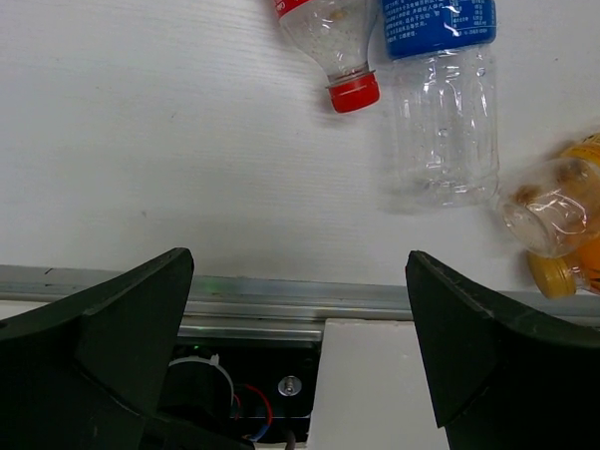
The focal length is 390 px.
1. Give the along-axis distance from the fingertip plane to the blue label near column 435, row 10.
13.3 centimetres
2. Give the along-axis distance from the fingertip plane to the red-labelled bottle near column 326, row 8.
13.1 centimetres
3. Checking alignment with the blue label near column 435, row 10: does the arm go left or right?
right
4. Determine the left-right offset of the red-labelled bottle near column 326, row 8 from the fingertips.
right 1.2 centimetres
